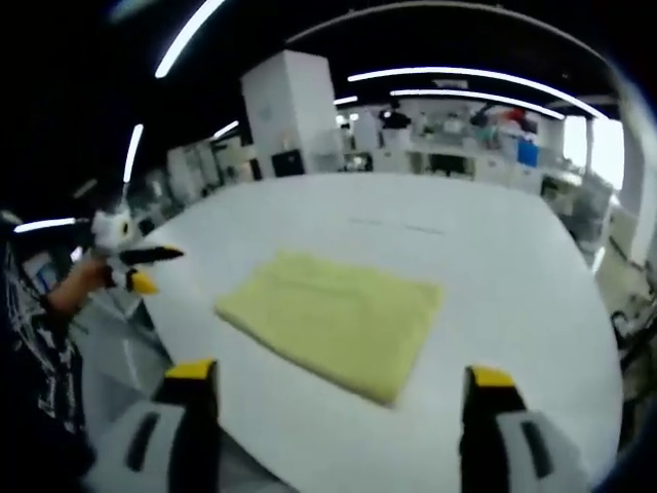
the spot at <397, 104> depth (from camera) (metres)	3.650
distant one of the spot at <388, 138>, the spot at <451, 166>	spot at <451, 166>
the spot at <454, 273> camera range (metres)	0.364
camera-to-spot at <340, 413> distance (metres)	0.206
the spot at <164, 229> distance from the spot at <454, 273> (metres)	1.607
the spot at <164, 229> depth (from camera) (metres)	1.117
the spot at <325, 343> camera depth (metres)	0.291
